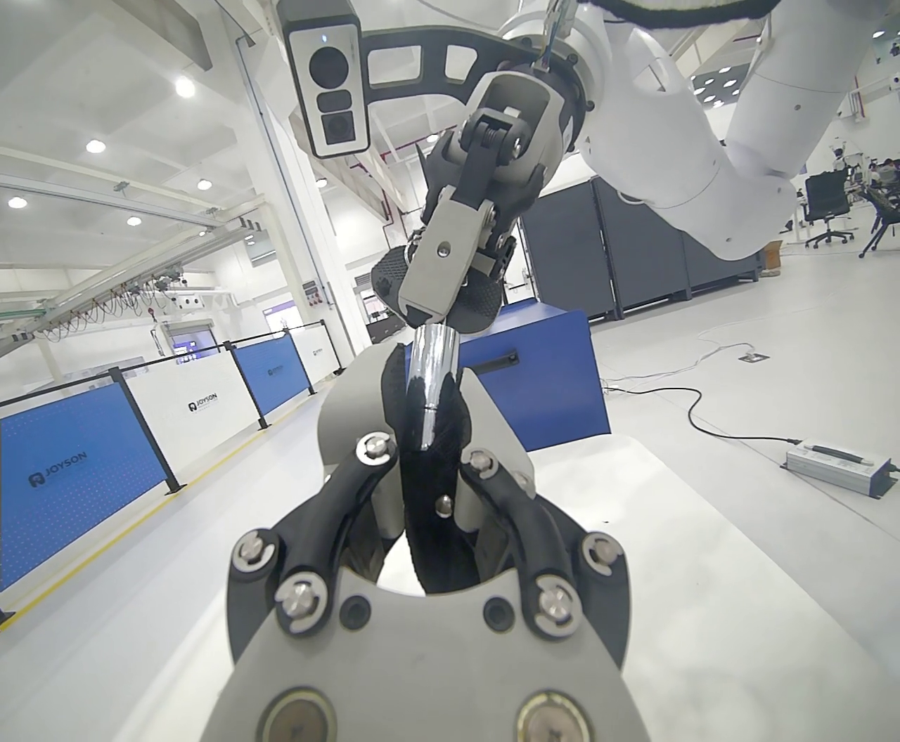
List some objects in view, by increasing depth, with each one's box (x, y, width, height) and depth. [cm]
1. white barrier panel: [128, 352, 129, 119]; 348.1 cm
2. cardboard box: [764, 240, 19, 31]; 377.0 cm
3. dark gray cabinet: [522, 178, 239, 140]; 382.4 cm
4. blue barrier panel: [235, 335, 75, 80]; 495.6 cm
5. white barrier panel: [290, 325, 50, 59]; 622.1 cm

